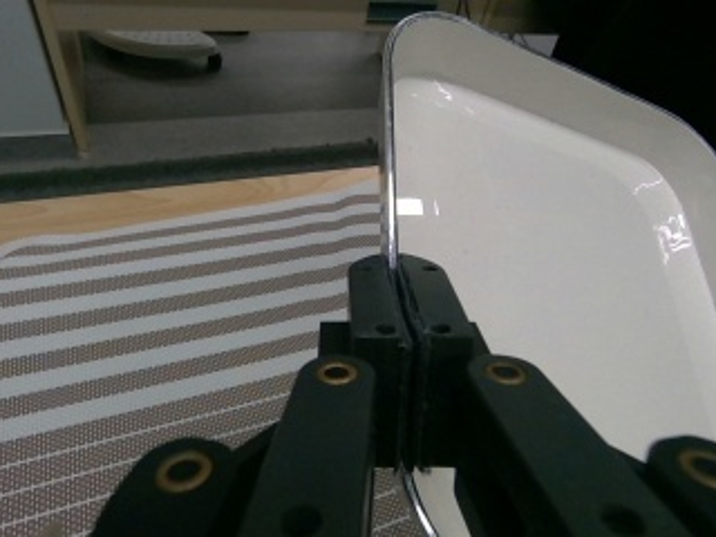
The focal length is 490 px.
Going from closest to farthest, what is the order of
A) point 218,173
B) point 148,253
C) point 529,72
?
point 529,72, point 148,253, point 218,173

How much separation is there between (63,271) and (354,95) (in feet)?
5.194

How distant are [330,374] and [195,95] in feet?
5.452

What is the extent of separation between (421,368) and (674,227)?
22.3cm

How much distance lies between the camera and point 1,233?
31.3 cm

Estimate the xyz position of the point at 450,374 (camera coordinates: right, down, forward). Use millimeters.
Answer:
(15, 17, 78)

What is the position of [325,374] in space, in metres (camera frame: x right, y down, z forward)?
(-0.005, 0.016, 0.073)

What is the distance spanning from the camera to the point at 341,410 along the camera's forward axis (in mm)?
64

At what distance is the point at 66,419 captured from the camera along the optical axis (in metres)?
0.225

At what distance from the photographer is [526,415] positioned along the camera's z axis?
0.205 ft

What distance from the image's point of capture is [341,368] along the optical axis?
74 millimetres

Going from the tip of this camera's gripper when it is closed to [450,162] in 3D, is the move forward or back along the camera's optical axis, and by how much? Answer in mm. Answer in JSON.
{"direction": "forward", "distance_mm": 95}

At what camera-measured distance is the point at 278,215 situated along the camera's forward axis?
0.355m

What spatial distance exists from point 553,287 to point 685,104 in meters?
1.380

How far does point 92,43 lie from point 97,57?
0.080 metres

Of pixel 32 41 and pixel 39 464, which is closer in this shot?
pixel 39 464

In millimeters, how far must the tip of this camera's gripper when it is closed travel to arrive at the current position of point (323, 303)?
190

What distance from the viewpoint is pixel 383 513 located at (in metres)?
0.222

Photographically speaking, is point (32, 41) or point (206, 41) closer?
point (32, 41)

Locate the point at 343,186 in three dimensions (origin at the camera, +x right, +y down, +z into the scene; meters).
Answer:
(-0.012, -0.067, 0.400)

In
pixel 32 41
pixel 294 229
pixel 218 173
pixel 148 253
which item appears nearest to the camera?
pixel 148 253

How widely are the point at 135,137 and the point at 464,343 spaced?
1.472m

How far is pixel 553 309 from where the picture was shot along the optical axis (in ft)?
0.632

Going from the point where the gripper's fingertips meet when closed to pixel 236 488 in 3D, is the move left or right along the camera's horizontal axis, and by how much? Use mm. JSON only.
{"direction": "left", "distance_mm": 20}

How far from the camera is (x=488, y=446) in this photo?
2.52 inches

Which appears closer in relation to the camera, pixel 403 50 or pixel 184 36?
pixel 403 50

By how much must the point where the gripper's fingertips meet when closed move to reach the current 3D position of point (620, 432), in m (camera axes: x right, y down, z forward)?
(0.089, 0.052, 0.064)
